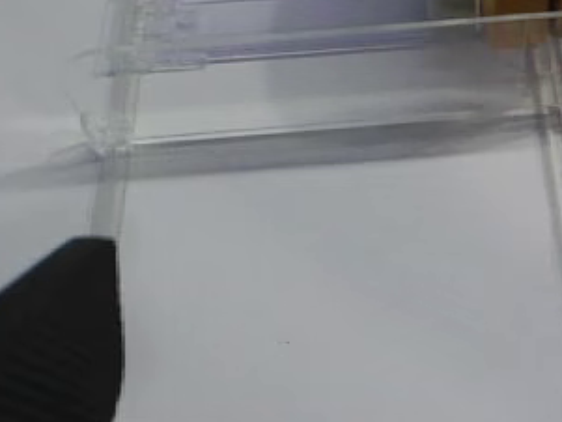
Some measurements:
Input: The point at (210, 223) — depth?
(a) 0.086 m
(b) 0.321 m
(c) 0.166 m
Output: (b) 0.321 m
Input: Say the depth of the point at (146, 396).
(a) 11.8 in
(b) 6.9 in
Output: (a) 11.8 in
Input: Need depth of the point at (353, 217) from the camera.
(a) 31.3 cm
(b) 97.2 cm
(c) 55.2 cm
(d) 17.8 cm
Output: (a) 31.3 cm
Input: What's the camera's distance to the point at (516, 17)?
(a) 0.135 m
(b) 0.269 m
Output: (b) 0.269 m
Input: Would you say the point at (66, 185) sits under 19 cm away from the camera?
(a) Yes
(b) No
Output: (b) No
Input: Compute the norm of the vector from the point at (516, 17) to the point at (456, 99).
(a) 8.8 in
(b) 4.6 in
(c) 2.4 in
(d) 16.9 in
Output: (c) 2.4 in
